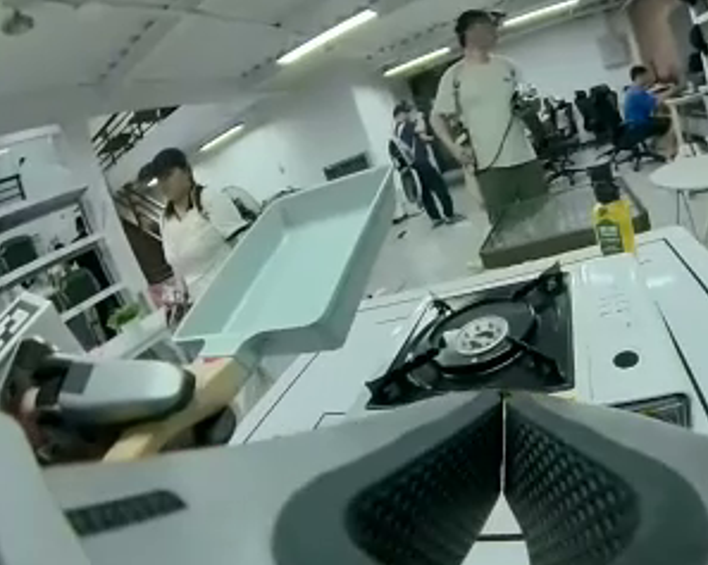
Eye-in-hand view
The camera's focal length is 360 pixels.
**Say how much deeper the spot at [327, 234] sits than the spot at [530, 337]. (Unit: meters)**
0.053 metres

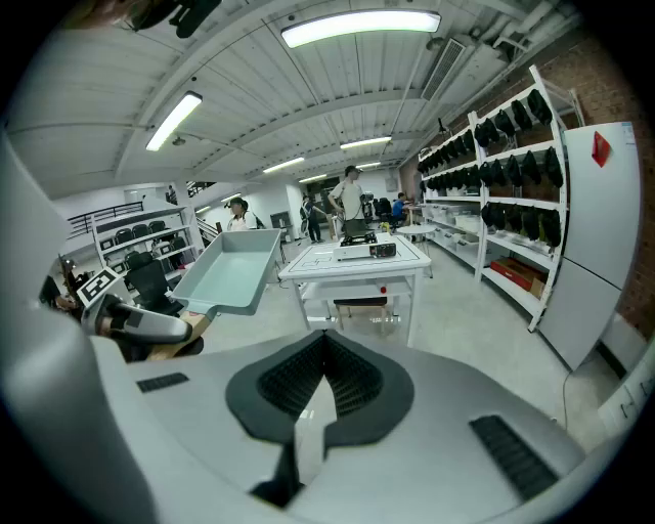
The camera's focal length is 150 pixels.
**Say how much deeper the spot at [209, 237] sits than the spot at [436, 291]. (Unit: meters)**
3.974 metres

